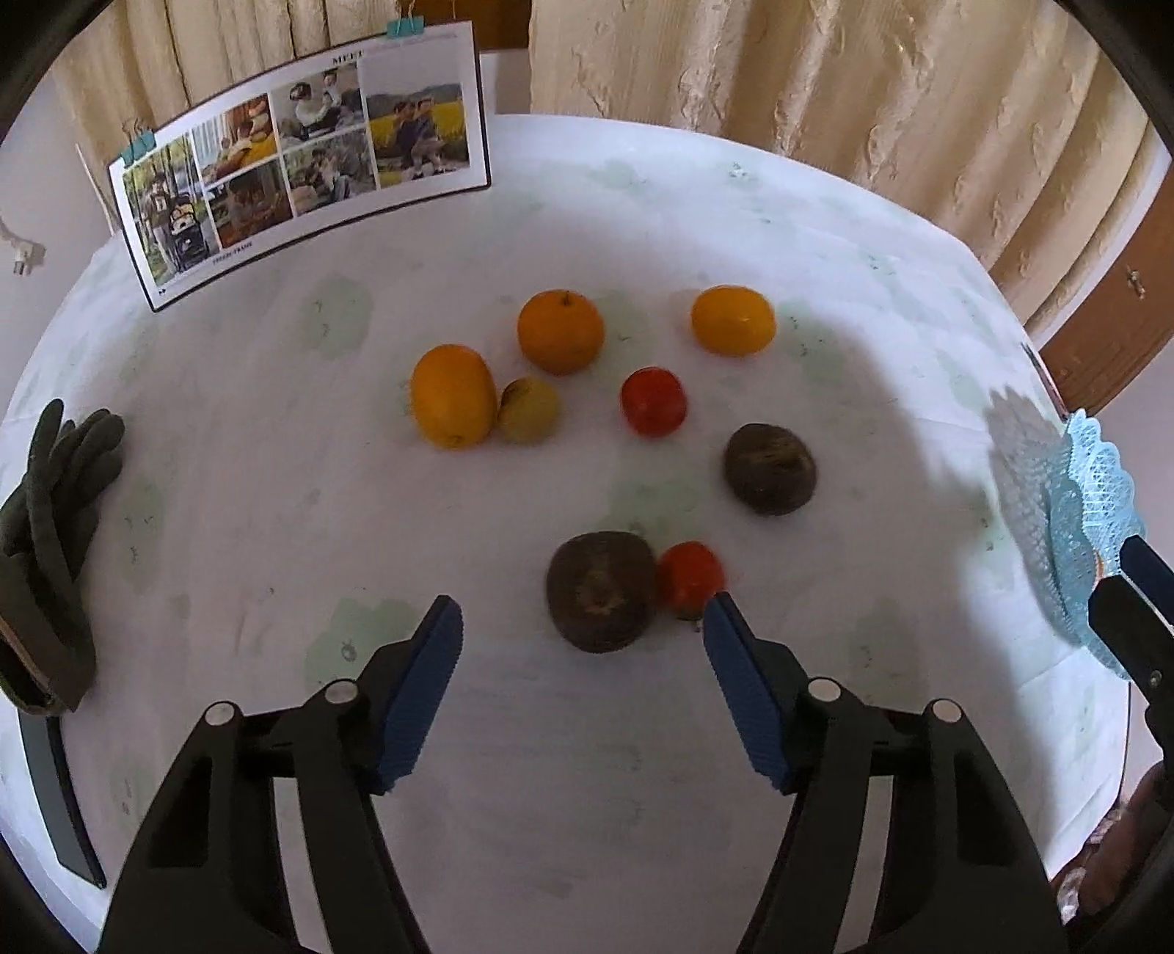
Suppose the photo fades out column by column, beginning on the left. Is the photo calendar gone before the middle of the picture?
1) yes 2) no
1) yes
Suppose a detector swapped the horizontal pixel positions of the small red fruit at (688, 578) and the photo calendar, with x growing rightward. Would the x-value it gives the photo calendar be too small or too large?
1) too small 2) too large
2) too large
